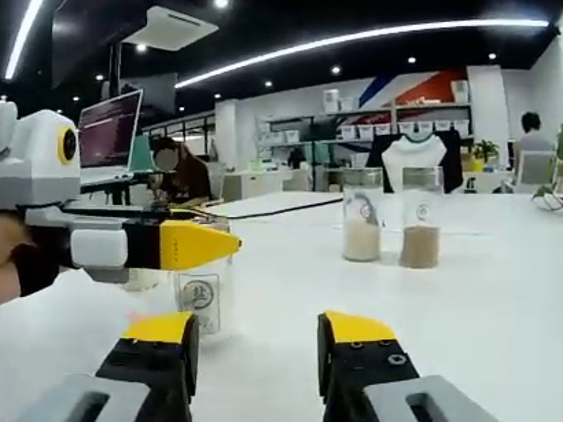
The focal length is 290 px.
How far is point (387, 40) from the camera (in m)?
4.113
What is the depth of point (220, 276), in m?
0.185
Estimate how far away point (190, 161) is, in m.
2.355
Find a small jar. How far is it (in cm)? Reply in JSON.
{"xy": [363, 182], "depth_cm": 34.7}
